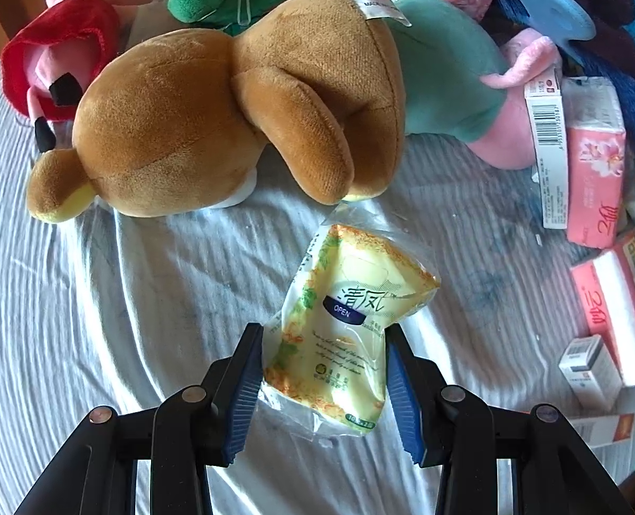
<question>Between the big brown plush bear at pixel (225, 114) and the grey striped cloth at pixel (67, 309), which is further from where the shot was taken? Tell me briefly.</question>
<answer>The more distant is the grey striped cloth.</answer>
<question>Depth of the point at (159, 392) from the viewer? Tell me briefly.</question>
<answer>Close to 15.6 centimeters.</answer>
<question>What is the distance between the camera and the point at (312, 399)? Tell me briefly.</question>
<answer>Its depth is about 10.1 centimeters.</answer>
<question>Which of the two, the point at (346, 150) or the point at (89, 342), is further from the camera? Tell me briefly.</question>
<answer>The point at (89, 342) is farther.</answer>
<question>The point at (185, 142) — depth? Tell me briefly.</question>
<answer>Close to 11.3 centimeters.</answer>
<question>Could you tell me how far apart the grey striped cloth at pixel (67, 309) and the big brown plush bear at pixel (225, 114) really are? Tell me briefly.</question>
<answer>Around 16.7 centimeters, point to point.</answer>
